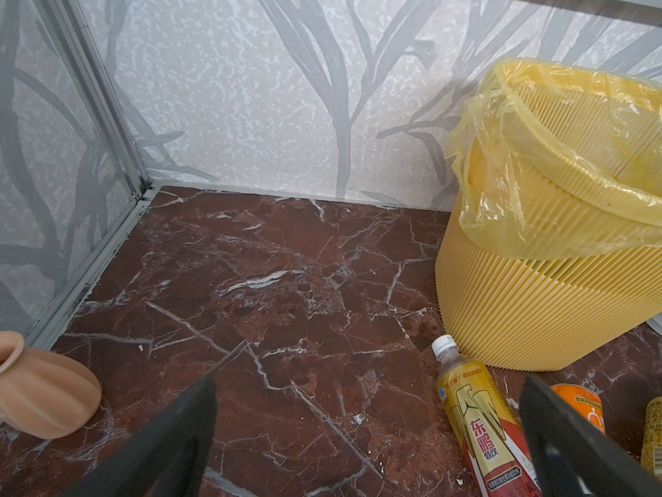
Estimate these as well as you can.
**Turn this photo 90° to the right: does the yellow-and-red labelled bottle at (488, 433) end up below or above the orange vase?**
Below.

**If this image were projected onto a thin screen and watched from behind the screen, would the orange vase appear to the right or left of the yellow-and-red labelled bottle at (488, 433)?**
Right.

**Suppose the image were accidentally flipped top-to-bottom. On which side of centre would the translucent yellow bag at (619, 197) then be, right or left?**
Right.

